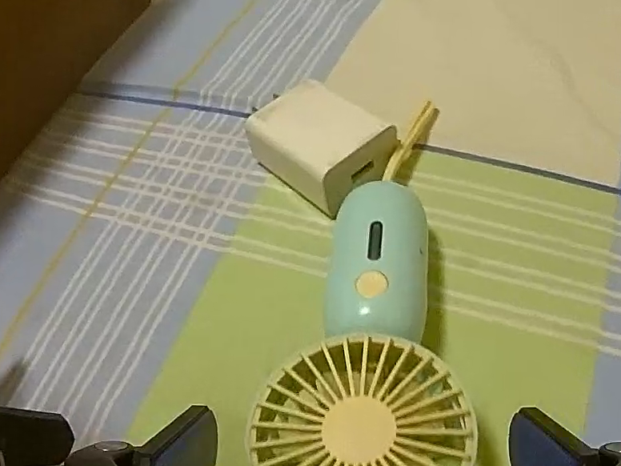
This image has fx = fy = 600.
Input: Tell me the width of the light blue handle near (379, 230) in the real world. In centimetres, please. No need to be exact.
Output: 3 cm
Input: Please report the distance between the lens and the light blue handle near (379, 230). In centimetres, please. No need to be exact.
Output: 20 cm
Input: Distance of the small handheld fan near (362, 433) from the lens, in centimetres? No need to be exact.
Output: 16 cm
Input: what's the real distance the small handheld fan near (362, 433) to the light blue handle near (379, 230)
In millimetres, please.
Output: 71 mm
